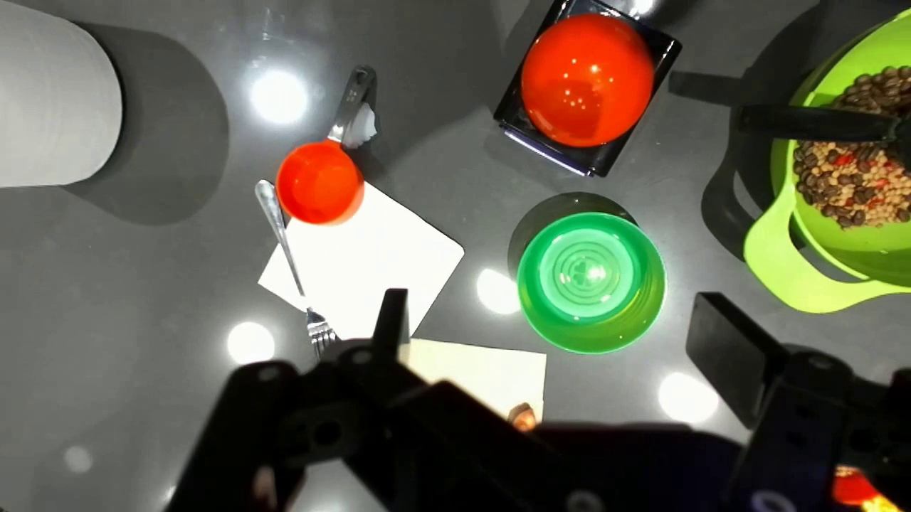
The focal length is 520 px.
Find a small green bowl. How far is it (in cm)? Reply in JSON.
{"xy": [589, 279], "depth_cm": 46.9}
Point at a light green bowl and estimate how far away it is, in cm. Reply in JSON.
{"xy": [868, 251], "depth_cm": 42.1}
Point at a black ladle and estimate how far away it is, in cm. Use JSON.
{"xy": [805, 123], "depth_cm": 34.9}
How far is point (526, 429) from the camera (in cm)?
50.3
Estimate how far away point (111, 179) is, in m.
0.543
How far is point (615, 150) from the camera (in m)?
0.385
